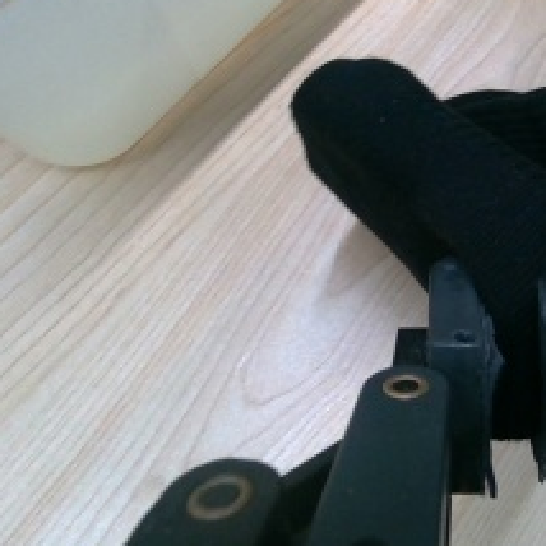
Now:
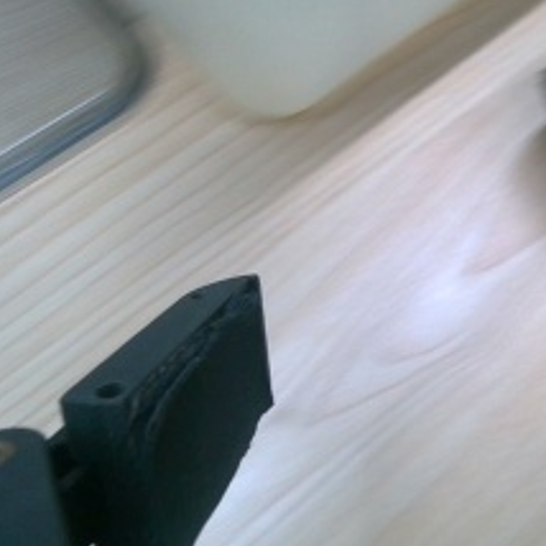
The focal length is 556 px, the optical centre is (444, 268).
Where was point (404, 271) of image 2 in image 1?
[262, 304]
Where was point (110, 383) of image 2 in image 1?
on the gripper
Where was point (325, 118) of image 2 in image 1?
[154, 152]
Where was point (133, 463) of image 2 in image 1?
on the gripper
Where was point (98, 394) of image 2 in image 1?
on the gripper
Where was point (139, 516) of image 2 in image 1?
on the gripper
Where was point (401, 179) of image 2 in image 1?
[246, 205]
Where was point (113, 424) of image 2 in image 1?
on the gripper
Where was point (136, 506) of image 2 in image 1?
on the gripper
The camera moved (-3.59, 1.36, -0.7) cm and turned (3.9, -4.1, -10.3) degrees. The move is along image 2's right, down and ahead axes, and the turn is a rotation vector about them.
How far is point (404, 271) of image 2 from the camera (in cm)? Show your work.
Match in image 1: (262, 304)
Lens distortion: small
With the camera's turn undone = (262, 304) rotated by (-3.9, 4.1, 10.3) degrees = (297, 312)
Shift in x = 297 - 404 = -107 px
Pixels from centre = 297 - 444 = -147 px
Depth = (focal length * move right - pixels from centre * move ahead) / shift = (556 * (-3.59) - (-147) * (-0.7)) / (-107) = (-1996.04 - 102.9) / (-107) = -2098.94 / (-107) = 19.6 cm
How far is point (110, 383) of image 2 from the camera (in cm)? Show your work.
Match in image 1: it moves with the camera, so can't triangulate
Depth by eye ≈ 6.1 cm
